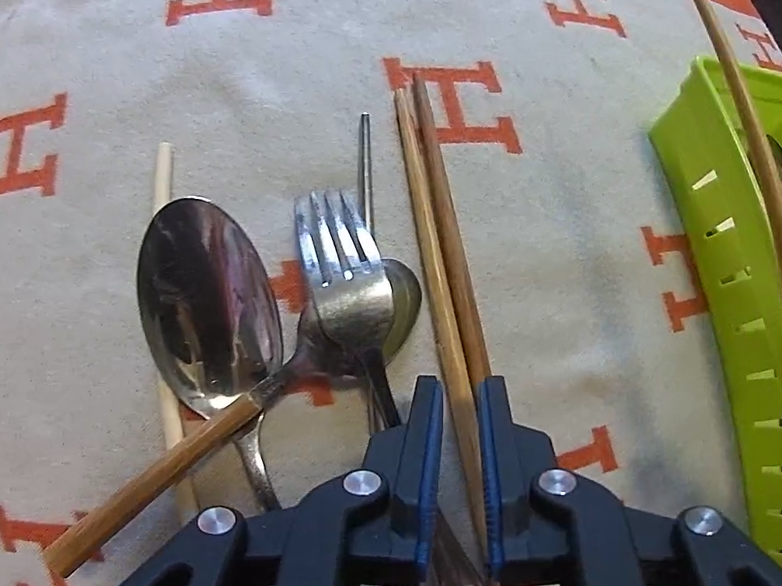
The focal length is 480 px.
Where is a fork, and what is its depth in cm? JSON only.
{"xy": [347, 280], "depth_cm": 12.8}
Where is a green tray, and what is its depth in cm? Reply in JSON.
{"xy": [696, 137], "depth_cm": 17.4}
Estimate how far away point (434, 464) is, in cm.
8.6
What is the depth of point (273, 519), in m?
0.070
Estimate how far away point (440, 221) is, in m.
0.158
